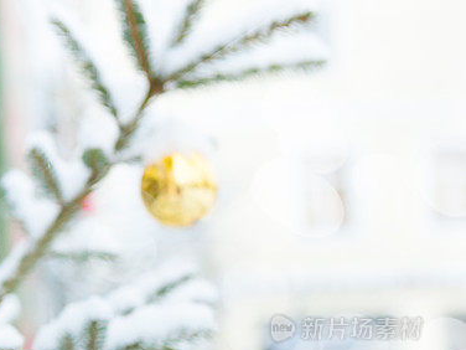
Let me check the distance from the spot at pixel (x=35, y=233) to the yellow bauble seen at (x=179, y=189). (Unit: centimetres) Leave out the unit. 13.3
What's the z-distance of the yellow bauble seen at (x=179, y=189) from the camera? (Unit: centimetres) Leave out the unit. 91.4
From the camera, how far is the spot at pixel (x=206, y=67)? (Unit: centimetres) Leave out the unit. 81.7
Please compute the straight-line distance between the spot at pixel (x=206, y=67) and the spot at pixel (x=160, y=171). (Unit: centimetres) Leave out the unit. 11.5
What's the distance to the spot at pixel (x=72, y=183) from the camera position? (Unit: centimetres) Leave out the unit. 90.0
